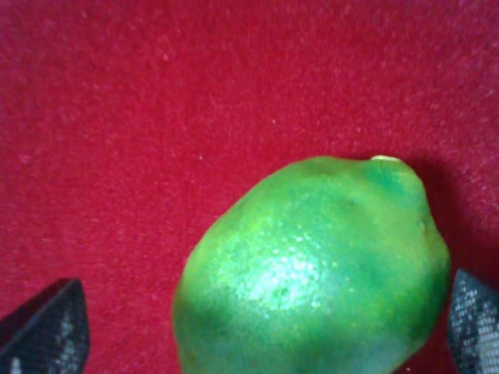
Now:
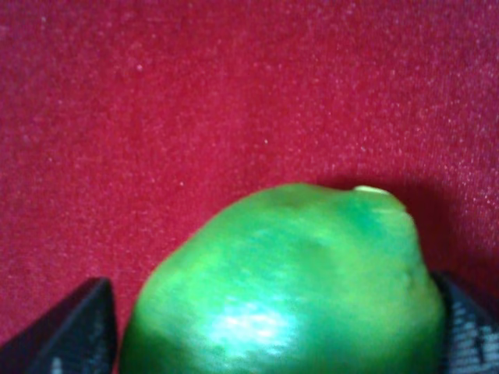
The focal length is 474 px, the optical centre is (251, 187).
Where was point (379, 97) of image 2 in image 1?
[372, 85]
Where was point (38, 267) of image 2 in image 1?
[70, 233]
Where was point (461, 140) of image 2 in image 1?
[442, 123]
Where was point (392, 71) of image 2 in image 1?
[383, 62]
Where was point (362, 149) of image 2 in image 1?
[358, 129]
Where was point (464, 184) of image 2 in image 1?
[445, 161]
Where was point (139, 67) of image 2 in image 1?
[165, 57]
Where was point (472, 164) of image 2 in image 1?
[452, 143]
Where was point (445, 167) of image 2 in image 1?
[429, 146]
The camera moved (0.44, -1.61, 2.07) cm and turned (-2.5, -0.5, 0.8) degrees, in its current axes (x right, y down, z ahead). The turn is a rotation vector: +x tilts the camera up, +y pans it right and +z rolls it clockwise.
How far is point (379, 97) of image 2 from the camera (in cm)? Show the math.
In image 1: (372, 85)
Lens distortion: small
Corrected for the turn = (372, 85) rotated by (2.5, 0.5, -0.8) degrees = (376, 61)
Parallax in y = 61 - 97 = -36 px
Pixels from centre = 61 - 187 = -126 px
Depth = (focal length * move down - pixels from centre * move ahead) / parallax = (474 * (-1.61) - (-126) * 2.07) / (-36) = (-763.14 - (-260.82)) / (-36) = -502.32 / (-36) = 14.0 cm
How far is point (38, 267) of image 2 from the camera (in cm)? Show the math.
In image 1: (70, 233)
Lens distortion: small
Corrected for the turn = (70, 233) rotated by (2.5, 0.5, -0.8) degrees = (76, 215)
Parallax in y = 215 - 267 = -52 px
Pixels from centre = 215 - 187 = 28 px
Depth = (focal length * move down - pixels from centre * move ahead) / parallax = (474 * (-1.61) - 28 * 2.07) / (-52) = (-763.14 - 57.96) / (-52) = -821.1 / (-52) = 15.8 cm
